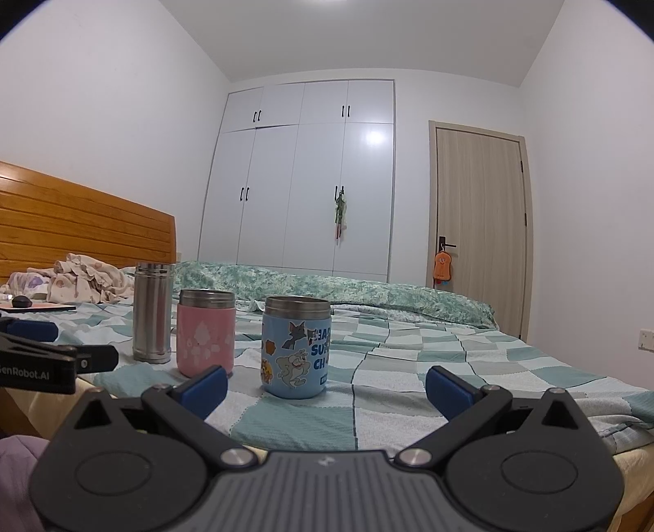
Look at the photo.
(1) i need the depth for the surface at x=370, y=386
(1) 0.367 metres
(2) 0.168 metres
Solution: (1)
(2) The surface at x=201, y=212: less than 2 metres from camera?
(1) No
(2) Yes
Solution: (1)
